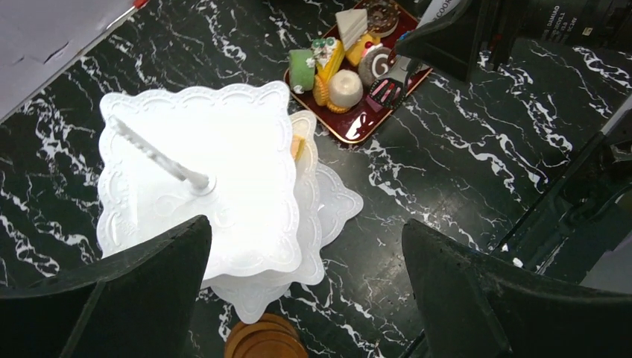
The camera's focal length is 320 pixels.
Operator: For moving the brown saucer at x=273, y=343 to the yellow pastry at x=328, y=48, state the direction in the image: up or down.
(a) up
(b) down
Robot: a
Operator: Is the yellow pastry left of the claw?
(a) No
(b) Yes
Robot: a
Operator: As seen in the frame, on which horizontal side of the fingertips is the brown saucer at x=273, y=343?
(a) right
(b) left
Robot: b
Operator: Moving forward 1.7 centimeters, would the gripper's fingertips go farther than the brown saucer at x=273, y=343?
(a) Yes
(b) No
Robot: b
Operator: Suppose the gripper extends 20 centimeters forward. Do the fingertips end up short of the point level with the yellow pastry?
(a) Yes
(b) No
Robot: a
